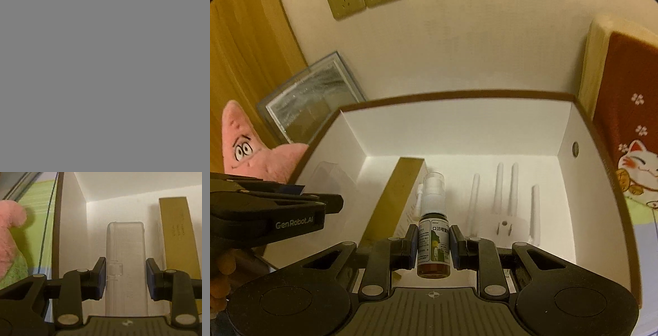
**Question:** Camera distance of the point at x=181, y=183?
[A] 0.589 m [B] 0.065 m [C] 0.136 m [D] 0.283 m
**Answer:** [D]

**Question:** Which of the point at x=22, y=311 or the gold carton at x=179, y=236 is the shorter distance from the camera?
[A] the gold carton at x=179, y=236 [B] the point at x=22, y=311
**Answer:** [B]

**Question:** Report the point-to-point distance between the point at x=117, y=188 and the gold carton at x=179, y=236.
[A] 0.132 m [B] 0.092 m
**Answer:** [A]

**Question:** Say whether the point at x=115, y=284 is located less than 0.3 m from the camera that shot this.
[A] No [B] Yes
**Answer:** [B]

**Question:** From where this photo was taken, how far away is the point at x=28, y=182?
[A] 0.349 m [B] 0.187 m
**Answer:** [A]

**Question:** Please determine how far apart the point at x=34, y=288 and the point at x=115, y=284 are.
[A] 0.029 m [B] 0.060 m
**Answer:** [B]

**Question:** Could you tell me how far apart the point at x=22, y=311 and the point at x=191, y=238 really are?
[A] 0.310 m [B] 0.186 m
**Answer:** [B]

